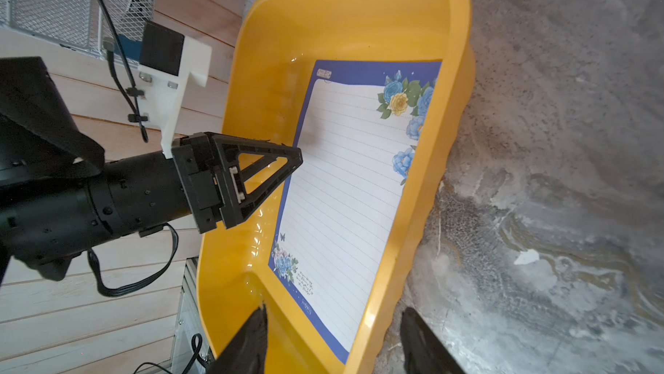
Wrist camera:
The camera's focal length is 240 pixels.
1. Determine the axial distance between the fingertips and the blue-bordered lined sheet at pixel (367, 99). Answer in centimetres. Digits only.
16.9
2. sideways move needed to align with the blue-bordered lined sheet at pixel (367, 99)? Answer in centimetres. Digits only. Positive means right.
2.7
